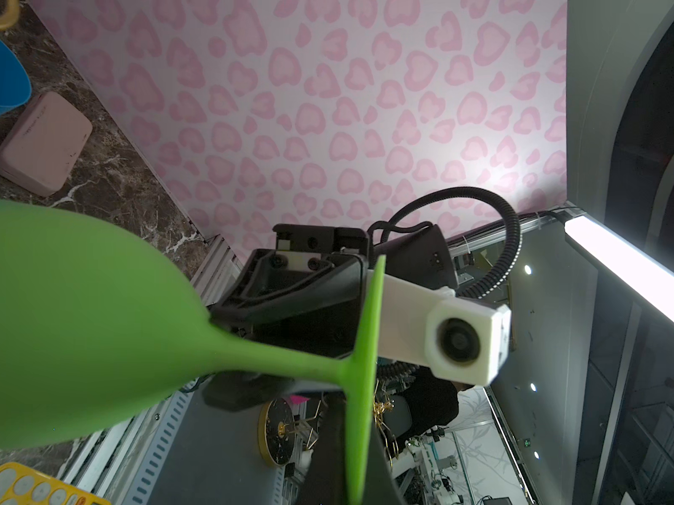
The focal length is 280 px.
the pink box at (41, 142) observed depth: 422 mm
the yellow calculator at (26, 487) distance to camera: 320 mm
depth order pixel (52, 435) vs pixel (182, 180) - farther: pixel (182, 180)
